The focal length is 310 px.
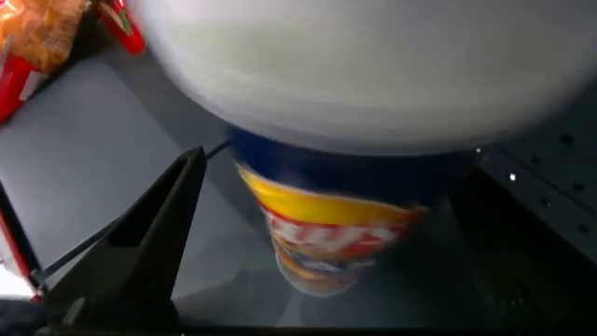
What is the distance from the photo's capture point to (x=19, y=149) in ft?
0.89

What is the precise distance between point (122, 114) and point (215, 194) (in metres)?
0.13

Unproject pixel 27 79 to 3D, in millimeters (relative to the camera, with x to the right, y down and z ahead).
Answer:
(-255, -85, 291)

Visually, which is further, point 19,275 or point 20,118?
point 20,118

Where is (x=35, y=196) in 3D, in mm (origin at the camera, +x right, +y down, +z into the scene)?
(-213, 22, 250)

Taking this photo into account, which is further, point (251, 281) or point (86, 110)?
point (86, 110)

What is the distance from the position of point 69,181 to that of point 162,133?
0.274 feet

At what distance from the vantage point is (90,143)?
276 mm

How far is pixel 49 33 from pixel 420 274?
377 mm

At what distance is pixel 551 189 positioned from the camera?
20.3 centimetres

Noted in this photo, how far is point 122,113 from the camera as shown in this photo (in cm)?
29.3

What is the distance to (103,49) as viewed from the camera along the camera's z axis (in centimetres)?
33.6

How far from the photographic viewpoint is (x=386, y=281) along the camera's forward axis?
0.708 ft

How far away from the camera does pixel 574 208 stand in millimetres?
199

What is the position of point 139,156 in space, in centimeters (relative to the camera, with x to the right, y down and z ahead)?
(-13.8, -1.2, 26.9)

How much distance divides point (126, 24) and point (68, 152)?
140mm

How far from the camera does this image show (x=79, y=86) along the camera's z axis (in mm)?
310

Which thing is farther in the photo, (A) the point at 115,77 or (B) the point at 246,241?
(A) the point at 115,77

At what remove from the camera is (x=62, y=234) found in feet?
0.77

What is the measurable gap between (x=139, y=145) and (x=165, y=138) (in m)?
0.02

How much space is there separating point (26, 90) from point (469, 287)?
1.373 ft
